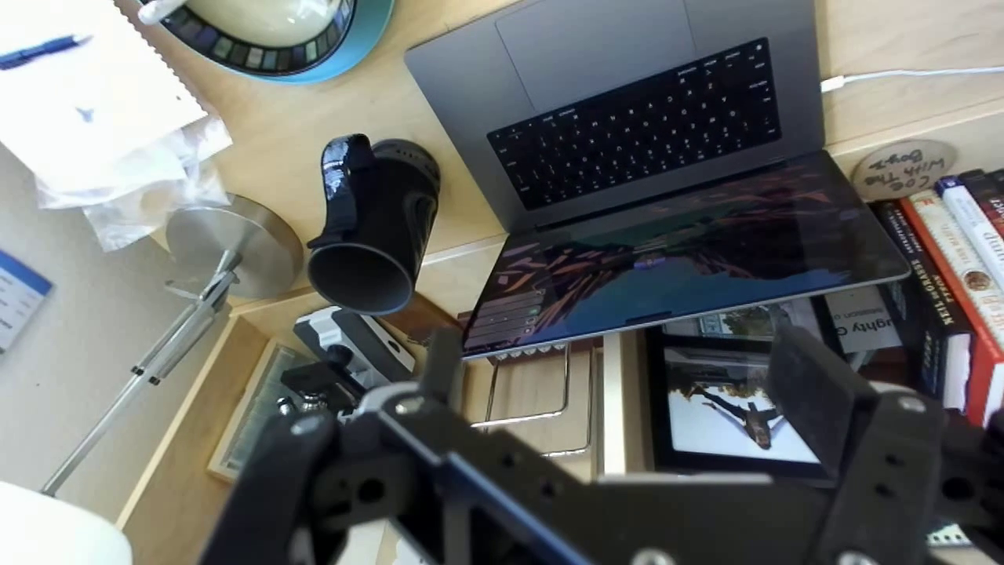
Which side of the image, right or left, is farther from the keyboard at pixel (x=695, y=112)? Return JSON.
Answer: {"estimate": "left"}
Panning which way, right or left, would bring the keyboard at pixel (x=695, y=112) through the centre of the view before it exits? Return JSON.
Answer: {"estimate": "right"}
